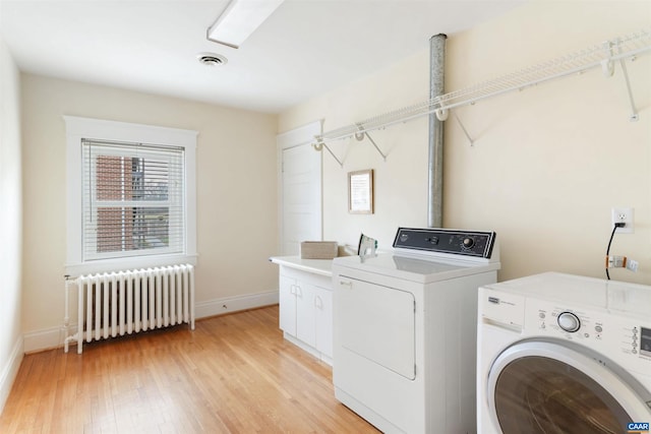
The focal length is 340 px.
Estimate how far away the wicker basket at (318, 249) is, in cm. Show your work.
Edges: (300, 250), (338, 250)
True size: about 35.1 cm
Apparent size = 338 - 300 = 38 px
Depth = focal length * true size / apparent size = 340 * 35.1 / 38 = 314.1 cm
